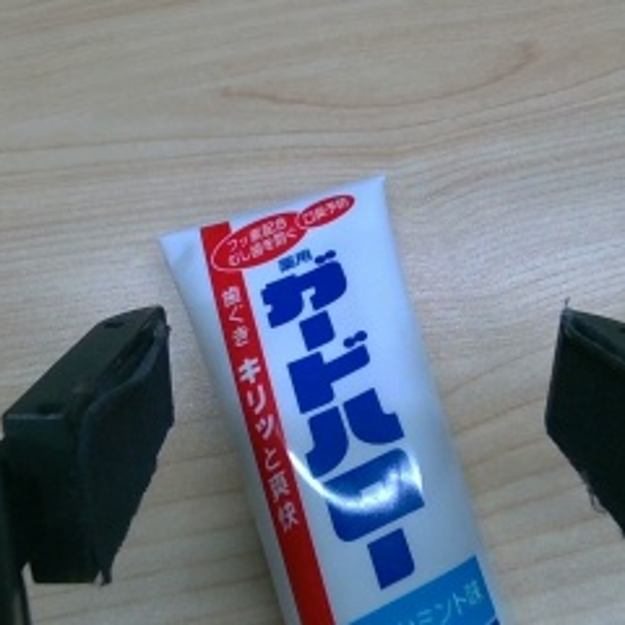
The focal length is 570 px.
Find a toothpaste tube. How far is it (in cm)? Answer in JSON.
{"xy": [285, 272], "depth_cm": 13.3}
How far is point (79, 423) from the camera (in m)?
0.07
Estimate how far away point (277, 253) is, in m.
0.14
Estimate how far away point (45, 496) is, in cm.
6.7
